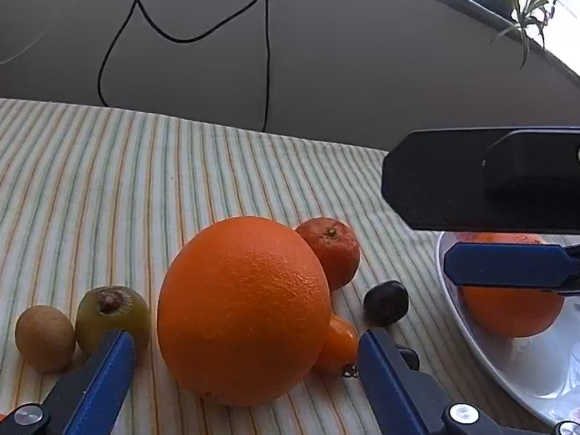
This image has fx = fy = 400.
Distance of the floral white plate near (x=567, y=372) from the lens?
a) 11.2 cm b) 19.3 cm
b
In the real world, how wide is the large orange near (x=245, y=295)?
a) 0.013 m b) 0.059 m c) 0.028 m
b
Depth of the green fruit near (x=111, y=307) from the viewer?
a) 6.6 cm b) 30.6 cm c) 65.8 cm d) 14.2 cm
d
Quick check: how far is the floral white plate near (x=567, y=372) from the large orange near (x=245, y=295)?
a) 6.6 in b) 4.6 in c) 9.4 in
c
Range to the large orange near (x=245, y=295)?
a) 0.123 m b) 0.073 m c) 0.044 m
a
